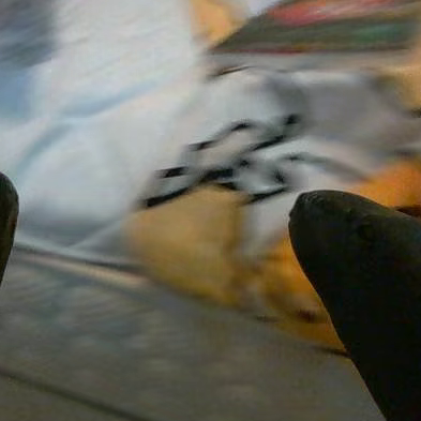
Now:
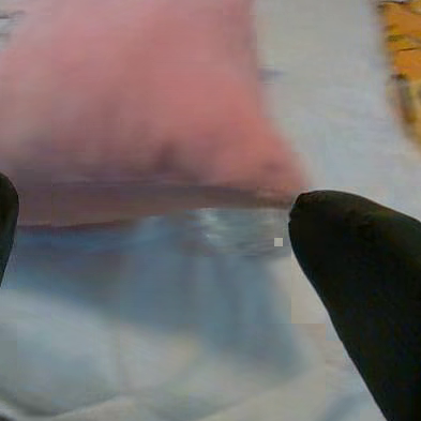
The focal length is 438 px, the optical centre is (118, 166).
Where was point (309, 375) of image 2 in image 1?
[39, 120]
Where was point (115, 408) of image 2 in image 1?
out of view
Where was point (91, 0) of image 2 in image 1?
out of view
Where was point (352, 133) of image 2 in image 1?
out of view
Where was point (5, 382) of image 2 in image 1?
out of view
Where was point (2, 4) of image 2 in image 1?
out of view
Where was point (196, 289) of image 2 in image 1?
out of view
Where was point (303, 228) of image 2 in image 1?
on the gripper
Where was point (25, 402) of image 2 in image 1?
out of view
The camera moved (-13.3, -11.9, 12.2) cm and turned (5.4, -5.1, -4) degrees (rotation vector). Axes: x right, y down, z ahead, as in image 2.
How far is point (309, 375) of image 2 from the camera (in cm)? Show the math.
Match in image 1: (39, 120)
Lens distortion: small
Without the rotation = (39, 120) rotated by (-5.4, 5.1, 4) degrees = (81, 158)
Disparity in x = 81 - 309 = -228 px
Pixels from centre = 81 - 118 = -37 px
Depth = (focal length · move right - pixels from centre · move ahead) / disparity = (438 · (-13.3) - (-37) · 12.2) / (-228) = (-5825.4 - (-451.4)) / (-228) = -5374 / (-228) = 23.6 cm
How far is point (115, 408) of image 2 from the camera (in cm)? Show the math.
Match in image 1: out of view, so can't triangulate
Depth ≈ 24.5 cm
